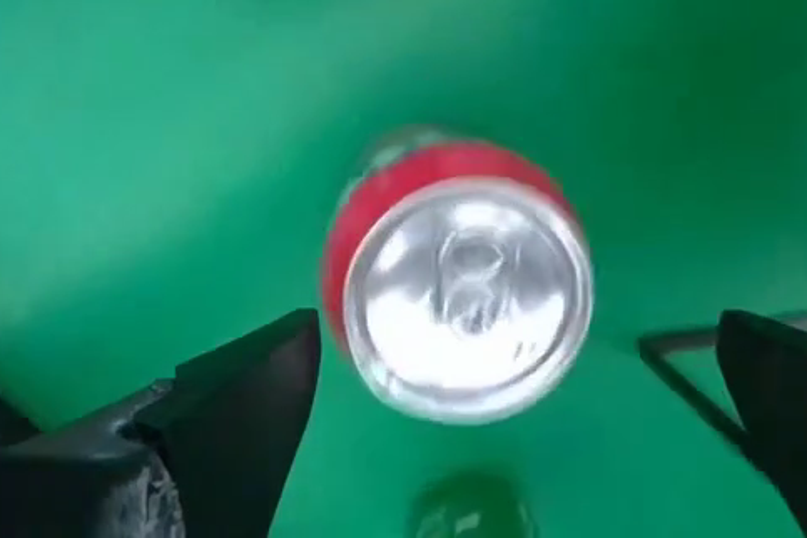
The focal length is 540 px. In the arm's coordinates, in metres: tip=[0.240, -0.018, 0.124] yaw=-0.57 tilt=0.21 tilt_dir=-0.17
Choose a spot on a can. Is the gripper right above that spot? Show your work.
Can: at (458, 273)
Spot straight below the gripper: (510, 337)
Gap right in the image ~ -0.011 m
Gap up in the image ~ 0.015 m
Image right, in the arm's axes = (cos(yaw), sin(yaw)) = (cos(-0.57), sin(-0.57)) = (0.842, -0.540)
Image up, in the arm's axes = (-sin(yaw), cos(yaw)) = (0.540, 0.842)
Move = gap right * image right + gap up * image up = -0.011 * (0.842, -0.540) + 0.015 * (0.540, 0.842) = (-0.001, 0.019) m
Target = tip + move = (0.240, -0.018) + (-0.001, 0.019) = (0.239, 0.001) m
Distance to move = sqrt((-0.001)**2 + 0.019**2) = 0.019 m
Lined up (within 0.02 m)? 0.019 < 0.02, so yes
